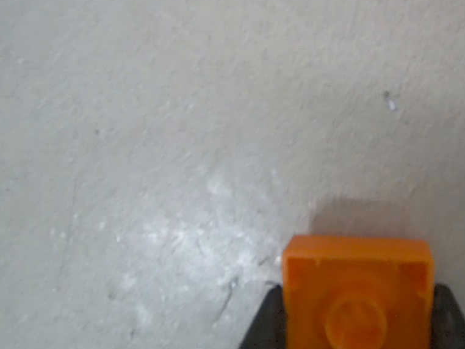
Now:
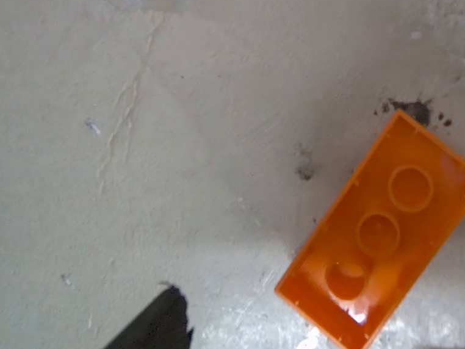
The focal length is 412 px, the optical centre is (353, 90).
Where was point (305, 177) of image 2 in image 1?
out of view
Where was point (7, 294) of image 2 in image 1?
[290, 89]
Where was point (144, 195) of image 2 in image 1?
out of view
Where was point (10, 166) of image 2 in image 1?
out of view
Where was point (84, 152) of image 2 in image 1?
out of view
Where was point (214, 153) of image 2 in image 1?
out of view
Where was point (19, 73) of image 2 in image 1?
out of view
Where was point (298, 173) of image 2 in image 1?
out of view
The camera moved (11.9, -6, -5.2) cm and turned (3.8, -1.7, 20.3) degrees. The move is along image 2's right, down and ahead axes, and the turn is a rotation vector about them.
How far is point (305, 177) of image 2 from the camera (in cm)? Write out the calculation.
Same point in image 1: out of view, so can't triangulate
Depth ~ 14.0 cm
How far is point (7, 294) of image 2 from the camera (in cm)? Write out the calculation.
Same point in image 1: (290, 89)
Lens distortion: small, but non-square pixels can throw off triangulation
Depth ~ 15.4 cm
